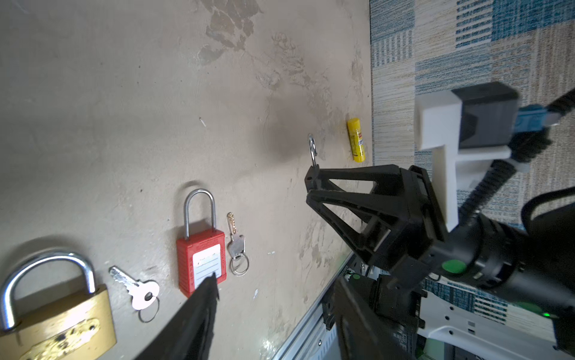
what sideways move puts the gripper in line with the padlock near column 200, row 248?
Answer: Roughly 6 cm left.
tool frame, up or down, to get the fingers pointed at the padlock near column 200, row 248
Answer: The gripper should go down.
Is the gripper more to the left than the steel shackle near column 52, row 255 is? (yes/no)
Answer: no
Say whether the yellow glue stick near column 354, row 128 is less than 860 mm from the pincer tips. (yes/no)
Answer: yes
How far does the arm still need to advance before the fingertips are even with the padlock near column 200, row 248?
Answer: The padlock near column 200, row 248: 7 cm.
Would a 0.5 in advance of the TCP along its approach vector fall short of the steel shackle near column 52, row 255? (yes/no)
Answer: yes
